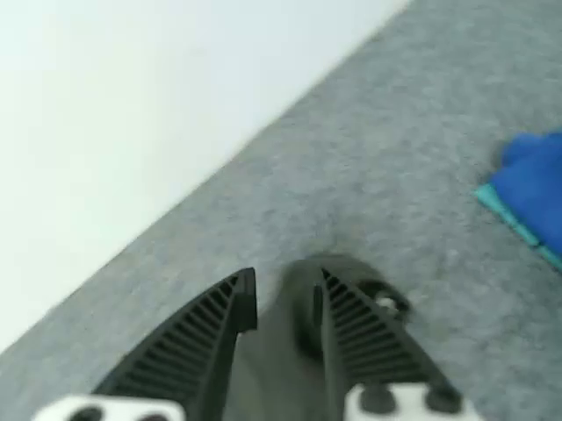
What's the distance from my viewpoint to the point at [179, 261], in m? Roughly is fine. 0.42
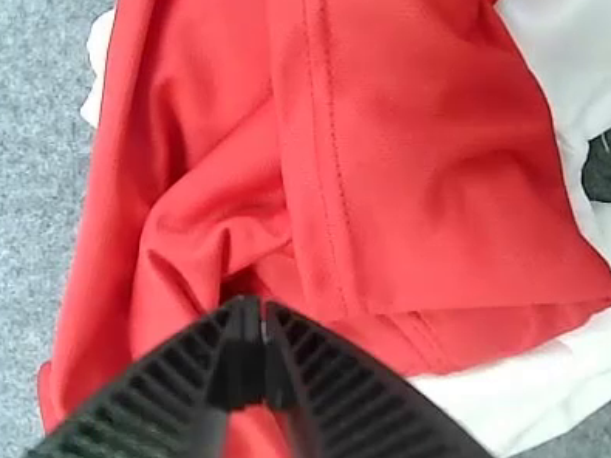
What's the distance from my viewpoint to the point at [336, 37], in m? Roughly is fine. 0.18
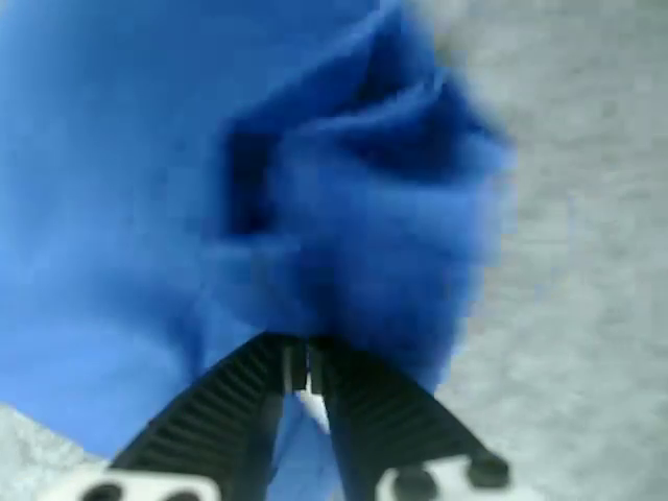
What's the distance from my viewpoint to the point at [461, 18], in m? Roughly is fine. 0.13
